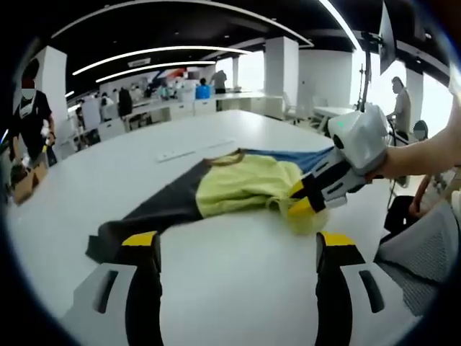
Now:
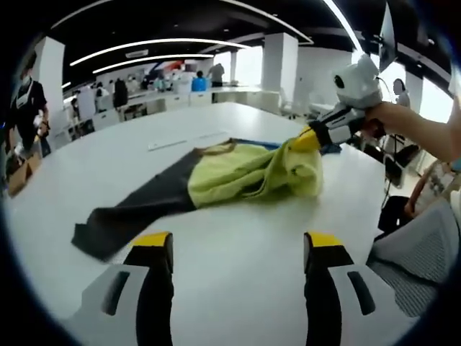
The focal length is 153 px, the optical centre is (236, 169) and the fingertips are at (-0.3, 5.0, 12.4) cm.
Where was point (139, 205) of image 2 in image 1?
[148, 216]
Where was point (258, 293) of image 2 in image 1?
[269, 294]
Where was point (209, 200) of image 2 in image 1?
[218, 210]
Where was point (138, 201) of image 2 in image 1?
[148, 211]
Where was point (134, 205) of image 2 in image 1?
[144, 216]
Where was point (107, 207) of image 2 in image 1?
[118, 220]
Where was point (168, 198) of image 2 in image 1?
[176, 208]
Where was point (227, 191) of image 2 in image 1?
[236, 201]
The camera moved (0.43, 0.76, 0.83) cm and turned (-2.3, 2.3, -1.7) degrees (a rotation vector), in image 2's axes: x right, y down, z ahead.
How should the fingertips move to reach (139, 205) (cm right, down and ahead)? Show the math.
Same point in image 1: (148, 216)
Lens distortion: too large to triangulate
Depth ≈ 22.3 cm
Right of the camera ≈ -17.0 cm
Down from the camera ≈ 6.3 cm
Offset = (right, down, depth) - fingertips = (-17.0, 6.3, 22.3) - (-0.3, 5.0, 12.4) = (-16.7, 1.3, 9.9) cm
If I closed now, would that point be between the fingertips? no
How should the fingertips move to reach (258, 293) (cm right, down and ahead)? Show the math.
Same point in image 1: (269, 294)
Lens distortion: too large to triangulate
Depth ≈ 13.7 cm
Right of the camera ≈ 2.6 cm
Down from the camera ≈ 14.6 cm
Offset = (right, down, depth) - fingertips = (2.6, 14.6, 13.7) - (-0.3, 5.0, 12.4) = (2.9, 9.6, 1.3) cm
If I closed now, would that point be between the fingertips? no
